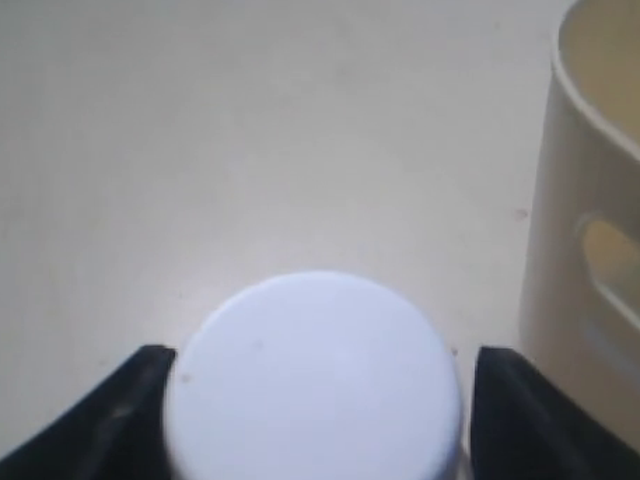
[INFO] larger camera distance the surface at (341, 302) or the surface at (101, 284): surface at (101, 284)
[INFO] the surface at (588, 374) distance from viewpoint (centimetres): 23.4
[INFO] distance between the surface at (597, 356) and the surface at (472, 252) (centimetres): 11.2
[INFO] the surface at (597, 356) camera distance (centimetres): 22.3
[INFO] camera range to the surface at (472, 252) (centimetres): 33.0
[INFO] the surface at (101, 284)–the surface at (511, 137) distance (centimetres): 23.1
